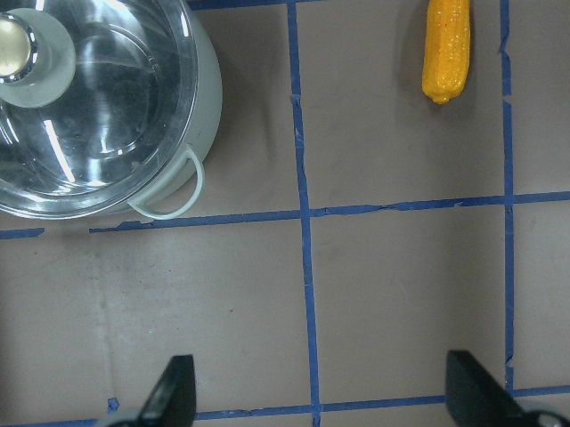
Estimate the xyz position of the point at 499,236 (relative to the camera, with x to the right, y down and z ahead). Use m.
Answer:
(0.247, 0.025, 0.478)

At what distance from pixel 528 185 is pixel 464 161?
80mm

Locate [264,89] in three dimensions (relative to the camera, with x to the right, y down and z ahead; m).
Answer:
(-0.025, -0.140, 0.460)

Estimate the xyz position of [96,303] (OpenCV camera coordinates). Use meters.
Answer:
(-0.221, 0.104, 0.481)

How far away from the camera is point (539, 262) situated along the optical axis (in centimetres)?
48.2

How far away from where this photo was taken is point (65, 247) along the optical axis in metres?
0.475

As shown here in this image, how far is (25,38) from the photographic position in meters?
0.270

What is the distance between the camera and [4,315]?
481 millimetres

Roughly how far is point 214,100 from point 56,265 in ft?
0.901

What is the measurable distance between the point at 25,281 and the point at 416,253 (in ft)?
1.491

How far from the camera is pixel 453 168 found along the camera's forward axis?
0.471 meters

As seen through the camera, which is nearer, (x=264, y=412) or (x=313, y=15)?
(x=313, y=15)

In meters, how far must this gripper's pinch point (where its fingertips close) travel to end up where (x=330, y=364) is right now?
0.353

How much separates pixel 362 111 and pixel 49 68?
30.7cm

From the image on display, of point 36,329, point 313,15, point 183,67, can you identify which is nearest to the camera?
point 183,67

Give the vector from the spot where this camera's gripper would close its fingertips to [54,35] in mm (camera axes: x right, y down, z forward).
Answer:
(-178, -187, 134)

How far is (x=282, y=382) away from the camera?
49.2 cm

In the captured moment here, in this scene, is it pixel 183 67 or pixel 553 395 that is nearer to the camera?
pixel 183 67

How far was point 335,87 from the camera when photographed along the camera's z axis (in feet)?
1.512

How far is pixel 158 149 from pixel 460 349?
40.8 centimetres

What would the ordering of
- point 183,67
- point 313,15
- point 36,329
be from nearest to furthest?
point 183,67 < point 313,15 < point 36,329

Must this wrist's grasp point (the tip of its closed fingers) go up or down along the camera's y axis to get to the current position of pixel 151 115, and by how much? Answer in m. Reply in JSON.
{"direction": "up", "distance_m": 0.145}

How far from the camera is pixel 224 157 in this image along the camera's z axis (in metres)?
0.467

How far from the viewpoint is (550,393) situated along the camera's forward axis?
0.495m

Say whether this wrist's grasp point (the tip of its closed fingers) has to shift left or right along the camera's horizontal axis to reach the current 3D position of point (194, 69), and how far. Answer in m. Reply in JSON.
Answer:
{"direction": "left", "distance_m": 0.086}

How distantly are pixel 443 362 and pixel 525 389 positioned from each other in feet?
0.351

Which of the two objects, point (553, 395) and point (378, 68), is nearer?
point (378, 68)
